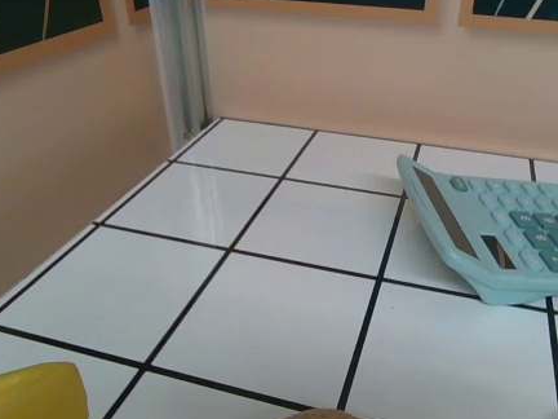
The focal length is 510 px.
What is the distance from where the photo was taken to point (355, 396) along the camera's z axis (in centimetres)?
23.9

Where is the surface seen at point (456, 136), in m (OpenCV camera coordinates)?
(0.171, -0.070, 0.475)

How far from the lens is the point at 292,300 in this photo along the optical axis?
0.30m

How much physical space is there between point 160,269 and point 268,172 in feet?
0.45

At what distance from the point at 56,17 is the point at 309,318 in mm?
279

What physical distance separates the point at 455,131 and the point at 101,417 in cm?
38.0

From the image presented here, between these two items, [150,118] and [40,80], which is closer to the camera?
[40,80]

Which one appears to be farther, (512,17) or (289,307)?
(512,17)

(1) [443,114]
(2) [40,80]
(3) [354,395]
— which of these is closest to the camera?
(3) [354,395]

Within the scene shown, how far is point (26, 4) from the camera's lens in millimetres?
353

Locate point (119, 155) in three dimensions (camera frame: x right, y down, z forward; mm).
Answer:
(-134, -46, 448)

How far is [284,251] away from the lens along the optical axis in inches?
13.25

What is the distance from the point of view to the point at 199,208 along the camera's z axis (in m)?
0.38

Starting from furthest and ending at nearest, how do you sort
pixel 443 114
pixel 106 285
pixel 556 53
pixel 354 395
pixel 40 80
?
pixel 443 114 → pixel 556 53 → pixel 40 80 → pixel 106 285 → pixel 354 395

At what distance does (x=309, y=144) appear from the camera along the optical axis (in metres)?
0.47

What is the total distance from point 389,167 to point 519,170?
112 millimetres

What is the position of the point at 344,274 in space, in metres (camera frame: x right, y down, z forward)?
(0.041, 0.040, 0.313)

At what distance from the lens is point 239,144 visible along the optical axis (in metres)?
0.47

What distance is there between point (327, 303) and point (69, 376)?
21.0 cm

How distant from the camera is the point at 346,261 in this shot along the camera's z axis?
0.32 meters

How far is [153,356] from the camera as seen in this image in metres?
0.27

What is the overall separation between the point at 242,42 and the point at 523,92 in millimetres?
270
